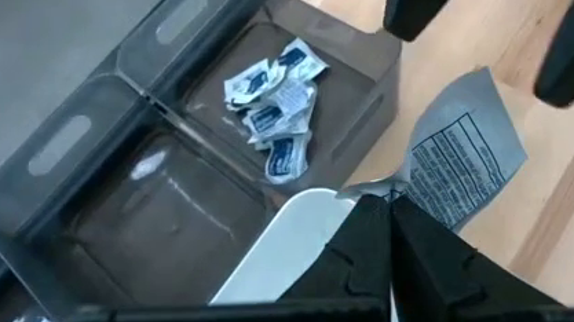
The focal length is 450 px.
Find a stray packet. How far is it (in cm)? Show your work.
Pixel: (285, 164)
Edges: (288, 136), (288, 180)
Apparent span = 180 − 136 = 44 px
Physical span ≈ 3.7 cm
Distance = focal length × physical span / apparent span = 450 × 3.7 / 44 = 37.8 cm
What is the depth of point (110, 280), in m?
0.352
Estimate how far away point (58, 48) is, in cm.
176.9
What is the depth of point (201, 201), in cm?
37.0
